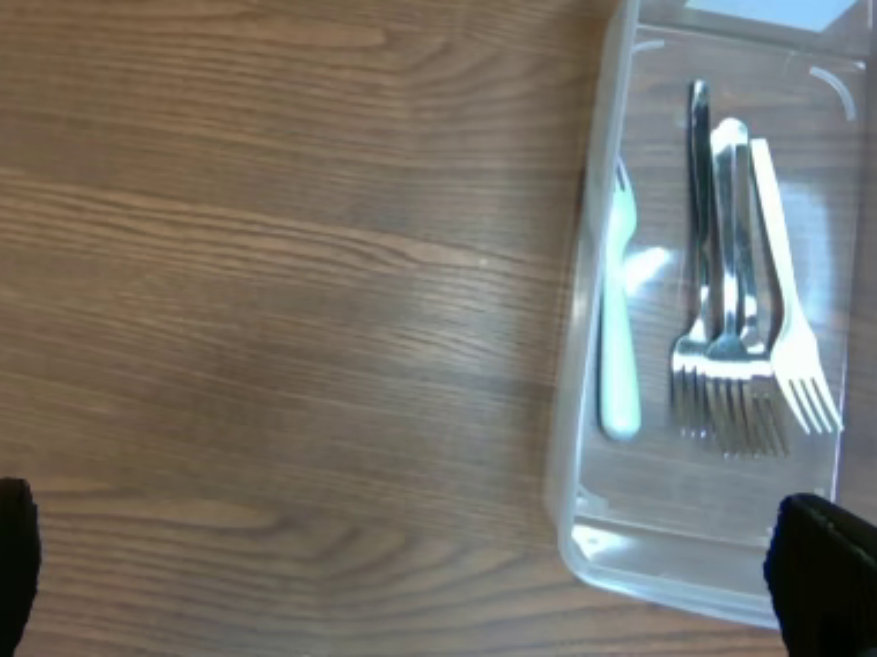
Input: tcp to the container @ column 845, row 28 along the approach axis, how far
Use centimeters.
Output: 36 cm
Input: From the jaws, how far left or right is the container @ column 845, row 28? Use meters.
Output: right 0.25 m
